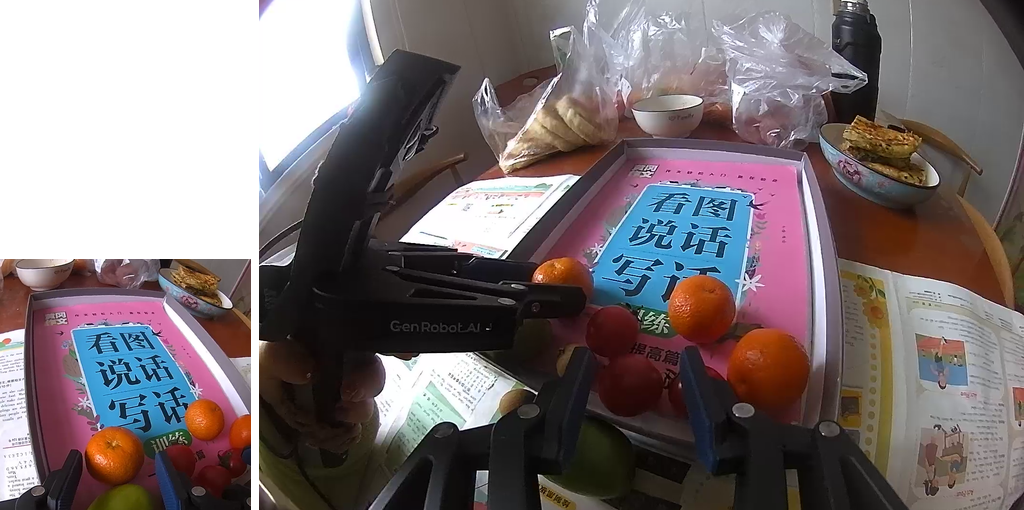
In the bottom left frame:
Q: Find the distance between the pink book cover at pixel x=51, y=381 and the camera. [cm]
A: 17.1 centimetres.
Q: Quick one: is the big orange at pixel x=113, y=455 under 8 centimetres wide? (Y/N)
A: Y.
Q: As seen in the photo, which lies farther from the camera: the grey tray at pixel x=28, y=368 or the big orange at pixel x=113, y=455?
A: The grey tray.
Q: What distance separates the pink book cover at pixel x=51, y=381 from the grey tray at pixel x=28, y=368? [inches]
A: 1.1 inches.
